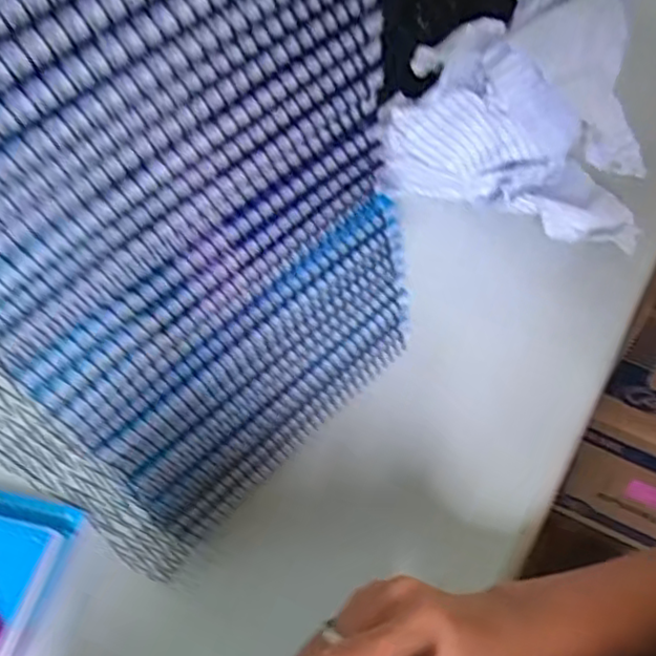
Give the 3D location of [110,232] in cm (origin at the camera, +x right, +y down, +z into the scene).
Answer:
(-7.6, -3.0, 27.4)

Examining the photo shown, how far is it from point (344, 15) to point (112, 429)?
195mm

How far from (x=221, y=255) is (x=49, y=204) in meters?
0.084

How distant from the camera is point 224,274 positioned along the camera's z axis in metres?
0.328

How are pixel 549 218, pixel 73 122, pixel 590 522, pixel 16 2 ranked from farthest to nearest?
pixel 590 522, pixel 549 218, pixel 73 122, pixel 16 2

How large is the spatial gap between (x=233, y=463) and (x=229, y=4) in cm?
22.6

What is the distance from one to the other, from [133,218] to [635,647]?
28.2cm

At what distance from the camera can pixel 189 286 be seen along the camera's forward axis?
318mm

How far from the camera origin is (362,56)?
31.9 centimetres

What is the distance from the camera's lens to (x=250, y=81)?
0.283 m

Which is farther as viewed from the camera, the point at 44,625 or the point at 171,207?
the point at 44,625

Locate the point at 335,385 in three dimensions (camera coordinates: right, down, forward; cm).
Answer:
(0.6, 3.8, 43.1)

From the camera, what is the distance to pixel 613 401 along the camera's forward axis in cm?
79.5

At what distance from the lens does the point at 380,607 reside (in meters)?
0.255

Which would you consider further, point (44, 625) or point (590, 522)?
point (590, 522)

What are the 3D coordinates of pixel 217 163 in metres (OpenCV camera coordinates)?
(-0.040, -0.059, 0.293)

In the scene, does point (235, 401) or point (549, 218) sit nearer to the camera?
point (235, 401)

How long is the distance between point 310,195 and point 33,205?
12.9 centimetres

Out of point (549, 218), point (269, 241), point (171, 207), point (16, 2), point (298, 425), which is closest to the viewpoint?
point (16, 2)

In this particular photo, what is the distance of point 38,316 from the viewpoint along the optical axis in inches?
10.64

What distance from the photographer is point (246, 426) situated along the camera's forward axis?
391mm

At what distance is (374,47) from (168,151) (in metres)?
0.105

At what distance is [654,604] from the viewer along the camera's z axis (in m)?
0.295
